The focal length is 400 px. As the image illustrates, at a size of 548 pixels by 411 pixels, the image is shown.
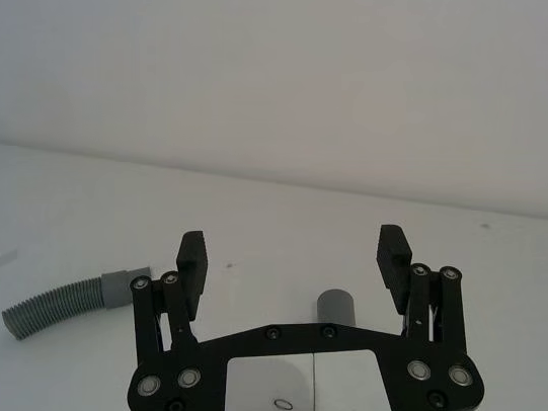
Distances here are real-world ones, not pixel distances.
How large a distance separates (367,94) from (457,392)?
12.79 inches

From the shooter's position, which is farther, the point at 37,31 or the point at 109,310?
the point at 37,31

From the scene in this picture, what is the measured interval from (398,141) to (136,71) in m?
0.29

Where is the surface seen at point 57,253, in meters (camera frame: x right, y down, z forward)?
(-0.185, 0.041, 0.341)

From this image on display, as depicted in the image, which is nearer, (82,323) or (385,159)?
(82,323)

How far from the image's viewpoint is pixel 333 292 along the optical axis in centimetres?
28.0

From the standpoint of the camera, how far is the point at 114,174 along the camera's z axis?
450 mm

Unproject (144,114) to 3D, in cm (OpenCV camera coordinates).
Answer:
(-14.9, -10.4, 45.5)

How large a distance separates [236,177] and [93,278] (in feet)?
0.65

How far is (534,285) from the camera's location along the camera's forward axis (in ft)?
1.08

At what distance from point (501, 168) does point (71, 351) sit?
41.2 cm

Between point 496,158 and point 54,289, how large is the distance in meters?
0.42

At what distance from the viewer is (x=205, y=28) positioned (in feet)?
1.25

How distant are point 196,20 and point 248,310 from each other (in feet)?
0.90

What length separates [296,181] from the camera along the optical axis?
0.46 meters

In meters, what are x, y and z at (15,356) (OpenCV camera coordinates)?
(-0.170, 0.100, 0.264)

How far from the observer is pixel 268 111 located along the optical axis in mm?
418

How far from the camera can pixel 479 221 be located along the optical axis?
1.315 ft

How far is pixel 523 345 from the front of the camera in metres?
0.28

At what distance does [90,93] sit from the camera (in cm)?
45.5

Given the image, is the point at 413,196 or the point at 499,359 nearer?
the point at 499,359
